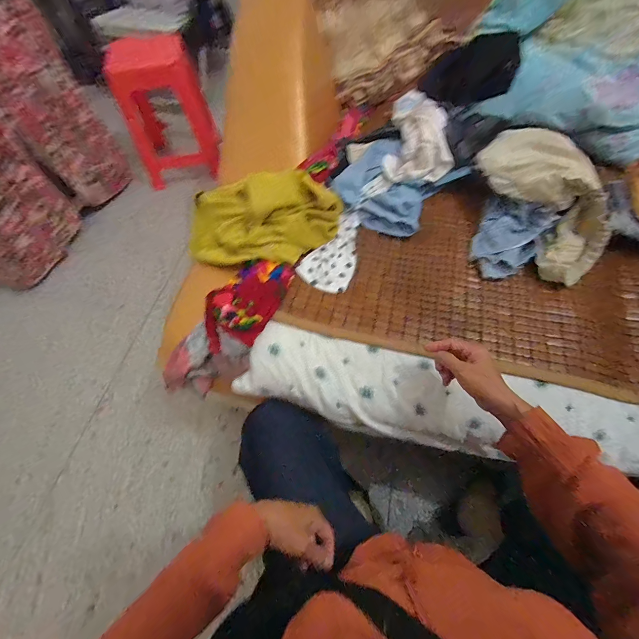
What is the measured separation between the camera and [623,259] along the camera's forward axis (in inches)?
24.50

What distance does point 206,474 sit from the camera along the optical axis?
84.9cm

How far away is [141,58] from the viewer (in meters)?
1.174

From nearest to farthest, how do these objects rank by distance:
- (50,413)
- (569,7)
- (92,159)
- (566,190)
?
1. (566,190)
2. (569,7)
3. (50,413)
4. (92,159)

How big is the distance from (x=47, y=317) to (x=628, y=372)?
163.4 cm

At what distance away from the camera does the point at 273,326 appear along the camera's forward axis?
0.578 meters

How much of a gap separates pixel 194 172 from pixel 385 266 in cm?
122.6

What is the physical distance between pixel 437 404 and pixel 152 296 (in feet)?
3.485

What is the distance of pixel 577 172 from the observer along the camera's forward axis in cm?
53.7

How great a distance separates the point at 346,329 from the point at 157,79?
1.391 metres

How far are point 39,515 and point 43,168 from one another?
113.7 cm

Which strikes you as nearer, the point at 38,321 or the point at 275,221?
the point at 275,221

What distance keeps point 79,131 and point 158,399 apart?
1.093m

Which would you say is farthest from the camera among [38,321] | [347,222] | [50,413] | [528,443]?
[38,321]

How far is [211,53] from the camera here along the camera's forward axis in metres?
1.684

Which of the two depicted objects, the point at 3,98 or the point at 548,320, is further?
the point at 3,98

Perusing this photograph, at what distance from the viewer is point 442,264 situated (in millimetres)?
643

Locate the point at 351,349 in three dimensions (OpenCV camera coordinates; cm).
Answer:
(6.0, 5.5, 56.3)

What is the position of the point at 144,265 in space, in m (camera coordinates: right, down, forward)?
(-0.697, -0.216, 1.197)

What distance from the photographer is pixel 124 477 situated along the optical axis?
85.0 centimetres

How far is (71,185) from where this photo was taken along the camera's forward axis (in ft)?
3.884

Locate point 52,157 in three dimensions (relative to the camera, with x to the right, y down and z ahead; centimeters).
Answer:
(-98.3, -59.7, 110.9)

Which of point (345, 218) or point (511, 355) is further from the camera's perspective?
point (345, 218)
